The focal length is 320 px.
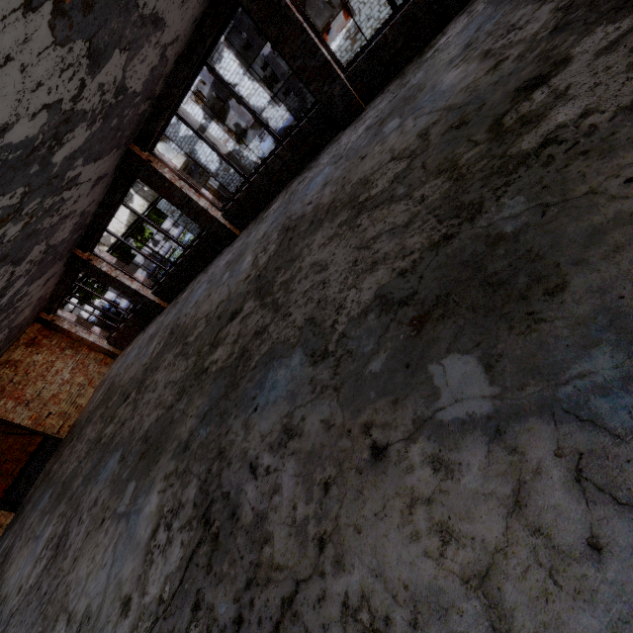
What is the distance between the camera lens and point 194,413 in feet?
13.3

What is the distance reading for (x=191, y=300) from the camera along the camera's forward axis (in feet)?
28.6

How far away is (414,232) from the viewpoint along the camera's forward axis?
2.75 meters

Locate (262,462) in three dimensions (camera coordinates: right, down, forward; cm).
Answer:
(-42, 115, 249)

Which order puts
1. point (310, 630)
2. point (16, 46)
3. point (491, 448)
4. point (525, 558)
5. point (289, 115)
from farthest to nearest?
point (289, 115) → point (16, 46) → point (310, 630) → point (491, 448) → point (525, 558)

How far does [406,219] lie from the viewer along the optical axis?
2.97 m

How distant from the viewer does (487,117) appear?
9.70 ft

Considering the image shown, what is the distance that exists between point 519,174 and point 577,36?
1.61 metres

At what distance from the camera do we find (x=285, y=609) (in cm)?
167

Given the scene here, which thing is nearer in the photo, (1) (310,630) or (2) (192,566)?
(1) (310,630)

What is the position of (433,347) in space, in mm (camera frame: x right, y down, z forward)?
(711, 189, 1921)

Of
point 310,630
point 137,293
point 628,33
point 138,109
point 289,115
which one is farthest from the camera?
point 289,115

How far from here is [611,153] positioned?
5.85ft

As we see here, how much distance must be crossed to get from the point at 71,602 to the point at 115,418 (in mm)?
4238

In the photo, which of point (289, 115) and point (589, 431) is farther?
point (289, 115)

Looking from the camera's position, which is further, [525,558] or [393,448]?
[393,448]

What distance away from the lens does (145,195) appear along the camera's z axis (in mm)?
22031

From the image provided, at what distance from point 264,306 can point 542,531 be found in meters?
3.71

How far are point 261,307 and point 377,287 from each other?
2.18 metres

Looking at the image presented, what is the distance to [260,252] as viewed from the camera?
618 centimetres

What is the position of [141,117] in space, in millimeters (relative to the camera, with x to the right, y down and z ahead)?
(-3779, -4314, 6852)

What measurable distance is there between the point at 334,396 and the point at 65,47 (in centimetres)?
431

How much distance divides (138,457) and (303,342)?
11.3ft
